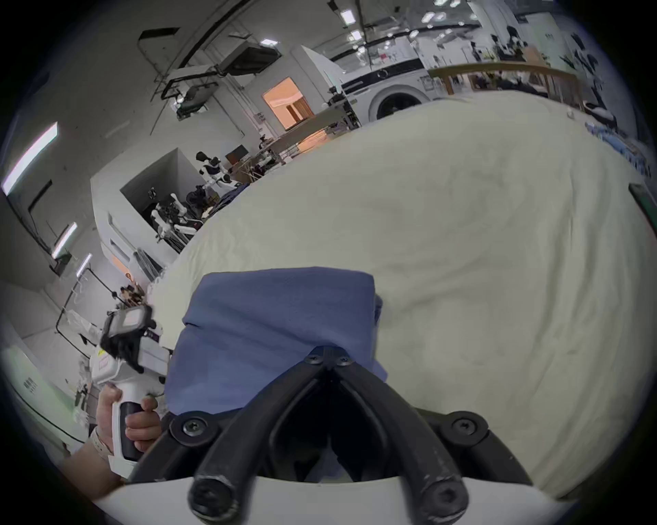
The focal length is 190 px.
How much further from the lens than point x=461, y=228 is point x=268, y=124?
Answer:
4939 mm
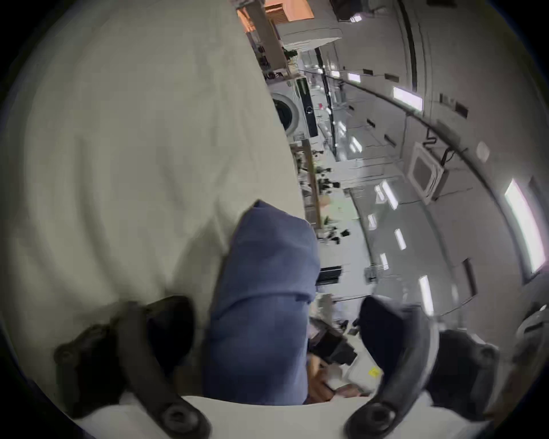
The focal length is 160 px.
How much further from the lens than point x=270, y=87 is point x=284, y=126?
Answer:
295 mm
